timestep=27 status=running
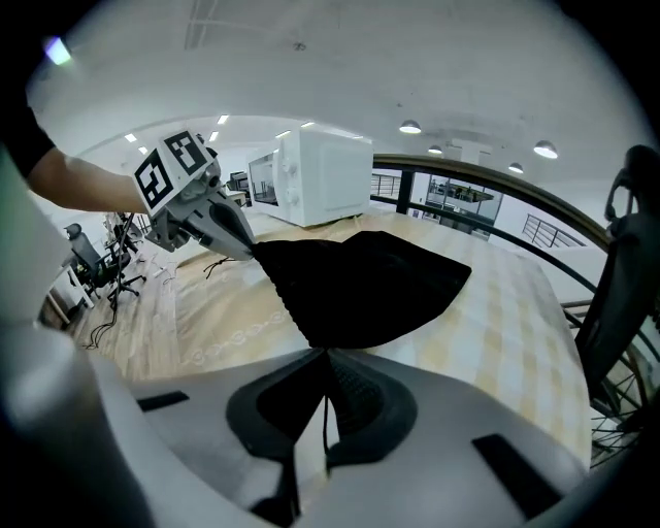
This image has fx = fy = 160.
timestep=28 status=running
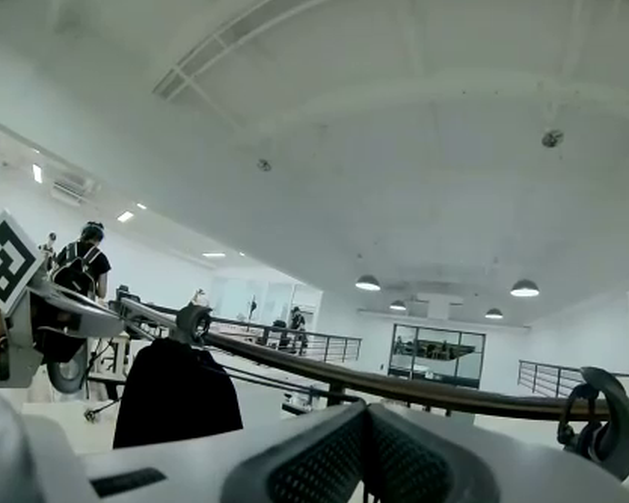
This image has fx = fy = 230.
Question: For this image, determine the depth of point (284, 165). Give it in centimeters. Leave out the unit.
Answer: 342.2

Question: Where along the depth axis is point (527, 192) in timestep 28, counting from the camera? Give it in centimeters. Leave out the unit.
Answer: 223.8

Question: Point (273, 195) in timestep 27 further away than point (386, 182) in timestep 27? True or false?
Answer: false

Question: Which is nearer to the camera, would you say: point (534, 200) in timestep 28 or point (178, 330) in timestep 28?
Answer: point (178, 330) in timestep 28

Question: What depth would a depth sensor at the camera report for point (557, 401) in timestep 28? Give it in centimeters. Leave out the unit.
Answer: 35.7

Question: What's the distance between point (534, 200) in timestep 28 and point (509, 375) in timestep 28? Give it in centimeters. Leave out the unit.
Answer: 521.9

